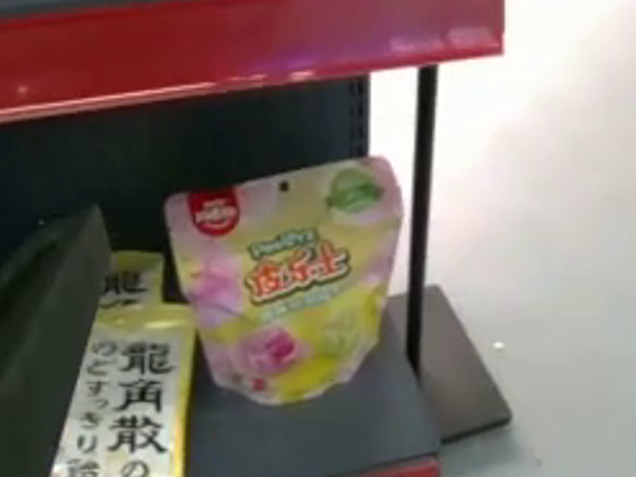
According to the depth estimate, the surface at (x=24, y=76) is 35.5 centimetres from the camera.
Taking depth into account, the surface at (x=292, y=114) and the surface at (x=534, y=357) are 77.7 centimetres apart.
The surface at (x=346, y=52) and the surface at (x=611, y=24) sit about 188.6 centimetres from each other.
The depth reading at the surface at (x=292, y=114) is 79.4 centimetres.
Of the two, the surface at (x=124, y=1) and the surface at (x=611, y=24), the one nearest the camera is the surface at (x=124, y=1).
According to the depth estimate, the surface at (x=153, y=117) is 76.5 centimetres from the camera.
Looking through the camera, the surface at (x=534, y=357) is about 139.3 centimetres away.
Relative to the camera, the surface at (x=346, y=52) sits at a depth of 37.8 centimetres.
